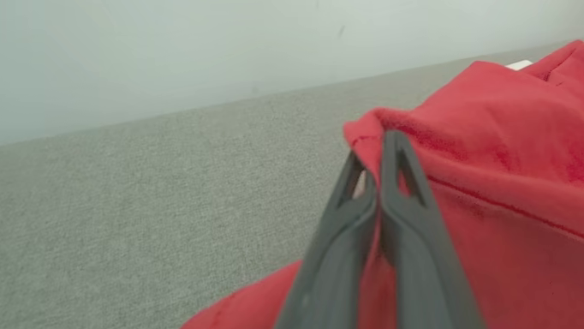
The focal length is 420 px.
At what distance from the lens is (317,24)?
525 millimetres

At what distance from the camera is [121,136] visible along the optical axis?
0.354m

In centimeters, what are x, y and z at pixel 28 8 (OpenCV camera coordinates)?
(-26.0, -15.6, 44.8)

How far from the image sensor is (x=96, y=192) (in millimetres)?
292

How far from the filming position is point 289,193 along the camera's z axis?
27.4 cm

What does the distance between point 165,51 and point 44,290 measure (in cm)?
33.3

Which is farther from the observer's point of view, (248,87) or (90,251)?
(248,87)

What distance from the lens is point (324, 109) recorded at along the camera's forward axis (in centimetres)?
36.9

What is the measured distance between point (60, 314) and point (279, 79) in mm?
391

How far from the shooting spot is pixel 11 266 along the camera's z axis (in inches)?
9.73

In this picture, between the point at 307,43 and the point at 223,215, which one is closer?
the point at 223,215

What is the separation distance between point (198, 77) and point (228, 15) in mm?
84

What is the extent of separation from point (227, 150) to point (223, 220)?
0.075 m

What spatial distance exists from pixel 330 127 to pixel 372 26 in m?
0.270

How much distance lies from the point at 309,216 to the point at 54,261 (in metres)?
0.137

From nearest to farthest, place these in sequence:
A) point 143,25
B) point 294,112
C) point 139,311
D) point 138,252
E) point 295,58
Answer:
point 139,311, point 138,252, point 294,112, point 143,25, point 295,58

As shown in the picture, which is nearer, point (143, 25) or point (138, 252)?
point (138, 252)

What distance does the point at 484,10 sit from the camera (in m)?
0.569

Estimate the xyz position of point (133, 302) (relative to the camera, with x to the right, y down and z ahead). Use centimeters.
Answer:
(-7.5, 6.7, 22.1)

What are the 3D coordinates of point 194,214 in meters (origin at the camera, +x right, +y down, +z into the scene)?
(-0.056, 0.030, 0.265)

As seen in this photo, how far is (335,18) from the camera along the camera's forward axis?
525 millimetres

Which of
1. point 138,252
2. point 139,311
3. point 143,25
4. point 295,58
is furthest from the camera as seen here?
point 295,58

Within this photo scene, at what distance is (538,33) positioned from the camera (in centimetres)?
61.6
